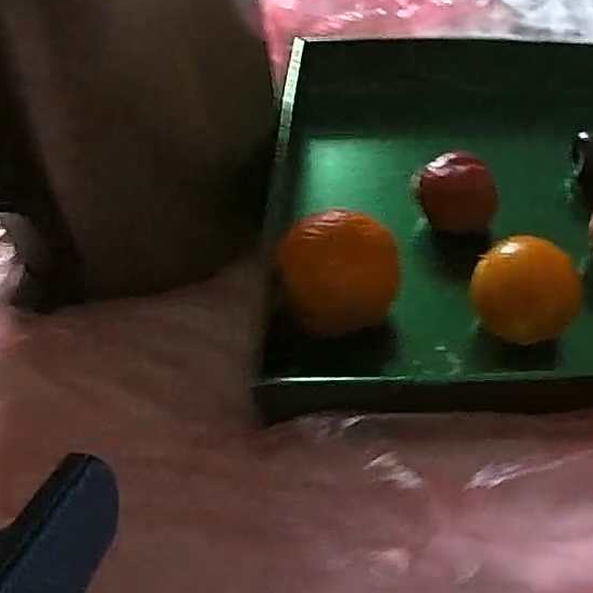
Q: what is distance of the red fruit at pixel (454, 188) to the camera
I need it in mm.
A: Roughly 268 mm.
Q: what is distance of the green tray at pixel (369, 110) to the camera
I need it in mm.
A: Roughly 351 mm.
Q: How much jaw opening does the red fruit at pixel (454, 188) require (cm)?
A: Roughly 3.1 cm.
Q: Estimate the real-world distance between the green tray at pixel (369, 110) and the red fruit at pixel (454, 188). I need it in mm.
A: Roughly 104 mm.
